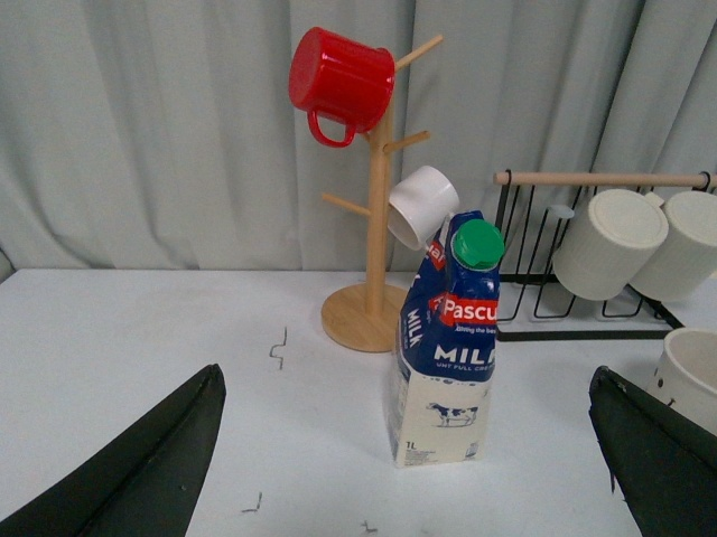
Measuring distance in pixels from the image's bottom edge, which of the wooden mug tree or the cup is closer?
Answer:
The wooden mug tree.
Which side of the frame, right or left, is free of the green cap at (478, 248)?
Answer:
Left.
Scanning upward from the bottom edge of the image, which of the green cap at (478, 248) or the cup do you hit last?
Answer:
The cup.
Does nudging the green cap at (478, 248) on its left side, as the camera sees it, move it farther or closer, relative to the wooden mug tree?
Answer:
Farther.
